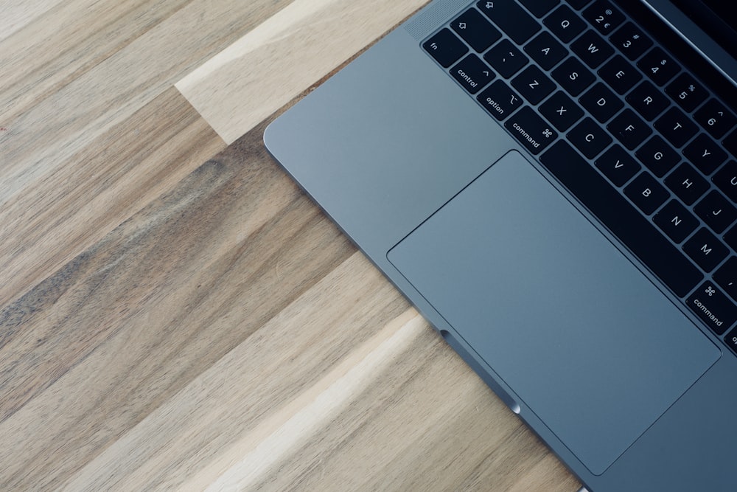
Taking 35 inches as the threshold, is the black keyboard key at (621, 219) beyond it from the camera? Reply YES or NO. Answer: NO
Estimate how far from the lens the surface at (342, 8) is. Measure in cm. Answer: I'd say 52 centimeters.
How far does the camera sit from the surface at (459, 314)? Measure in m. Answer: Around 0.47 meters.
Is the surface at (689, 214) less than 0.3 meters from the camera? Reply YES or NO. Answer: NO
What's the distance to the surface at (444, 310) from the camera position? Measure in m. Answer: I'd say 0.47 meters.
